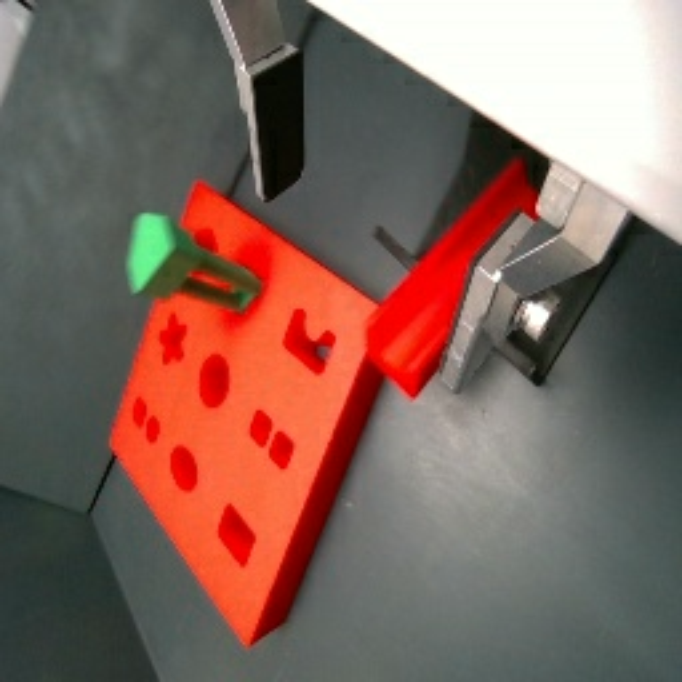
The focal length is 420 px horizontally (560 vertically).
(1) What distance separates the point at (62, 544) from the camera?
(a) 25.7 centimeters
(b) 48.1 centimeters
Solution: (b) 48.1 centimeters
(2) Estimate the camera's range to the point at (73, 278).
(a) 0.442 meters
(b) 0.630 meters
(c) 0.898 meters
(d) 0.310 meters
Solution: (a) 0.442 meters
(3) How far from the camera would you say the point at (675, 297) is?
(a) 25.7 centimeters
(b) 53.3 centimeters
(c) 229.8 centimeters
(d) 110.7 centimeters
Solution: (a) 25.7 centimeters
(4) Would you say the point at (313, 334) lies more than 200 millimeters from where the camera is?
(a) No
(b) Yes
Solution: (b) Yes
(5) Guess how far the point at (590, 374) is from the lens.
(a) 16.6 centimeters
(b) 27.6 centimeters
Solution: (b) 27.6 centimeters
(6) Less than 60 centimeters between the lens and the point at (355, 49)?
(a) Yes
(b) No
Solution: (a) Yes
